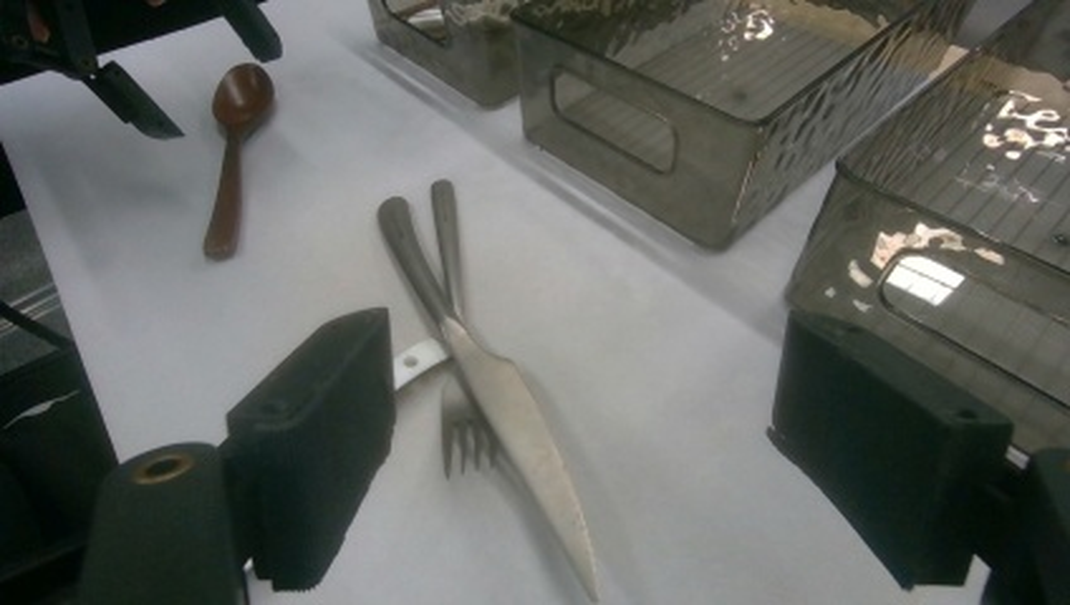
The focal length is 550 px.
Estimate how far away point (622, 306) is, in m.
0.261
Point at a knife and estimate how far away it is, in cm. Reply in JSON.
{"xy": [493, 381], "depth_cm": 22.2}
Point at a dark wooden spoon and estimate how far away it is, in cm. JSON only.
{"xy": [243, 99], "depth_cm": 36.3}
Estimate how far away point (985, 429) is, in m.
0.064
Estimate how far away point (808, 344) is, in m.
0.087
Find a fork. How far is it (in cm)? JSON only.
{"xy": [470, 437], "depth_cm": 22.1}
